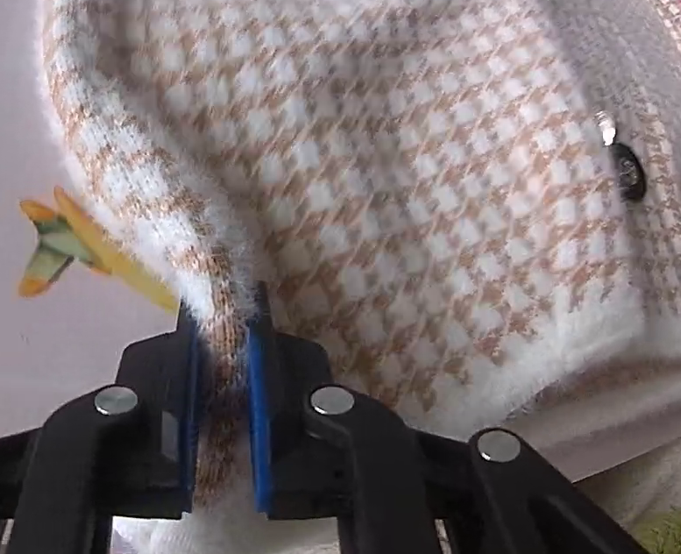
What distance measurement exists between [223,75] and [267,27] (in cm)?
2.5

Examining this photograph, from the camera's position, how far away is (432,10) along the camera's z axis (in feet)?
0.574

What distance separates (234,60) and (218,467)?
0.109 meters

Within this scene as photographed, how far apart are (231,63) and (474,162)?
0.266 ft

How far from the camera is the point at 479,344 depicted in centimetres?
15.0

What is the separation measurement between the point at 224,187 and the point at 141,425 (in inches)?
2.90

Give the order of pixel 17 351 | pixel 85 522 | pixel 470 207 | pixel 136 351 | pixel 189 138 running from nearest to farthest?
1. pixel 85 522
2. pixel 136 351
3. pixel 17 351
4. pixel 189 138
5. pixel 470 207

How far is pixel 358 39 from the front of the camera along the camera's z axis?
0.528ft

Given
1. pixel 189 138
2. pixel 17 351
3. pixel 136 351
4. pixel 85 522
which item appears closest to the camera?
pixel 85 522

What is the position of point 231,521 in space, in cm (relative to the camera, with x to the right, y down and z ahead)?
(-2.0, 5.3, 10.6)

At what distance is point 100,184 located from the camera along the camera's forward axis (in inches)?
4.70

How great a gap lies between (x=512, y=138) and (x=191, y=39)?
108mm

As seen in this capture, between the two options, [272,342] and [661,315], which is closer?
[272,342]

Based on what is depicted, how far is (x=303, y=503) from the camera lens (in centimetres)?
7.3

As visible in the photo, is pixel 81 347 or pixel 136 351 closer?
pixel 136 351

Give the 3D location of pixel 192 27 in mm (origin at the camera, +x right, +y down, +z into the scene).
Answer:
(-43, -75, 145)

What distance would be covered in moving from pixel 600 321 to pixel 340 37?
0.396 ft

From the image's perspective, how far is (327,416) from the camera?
3.17 inches

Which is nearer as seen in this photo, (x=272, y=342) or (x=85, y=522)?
(x=85, y=522)

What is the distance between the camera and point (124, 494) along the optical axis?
67mm

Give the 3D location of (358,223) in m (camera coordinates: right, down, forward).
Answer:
(0.005, -0.014, 0.144)

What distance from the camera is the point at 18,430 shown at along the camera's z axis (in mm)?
108

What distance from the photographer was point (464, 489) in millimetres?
76
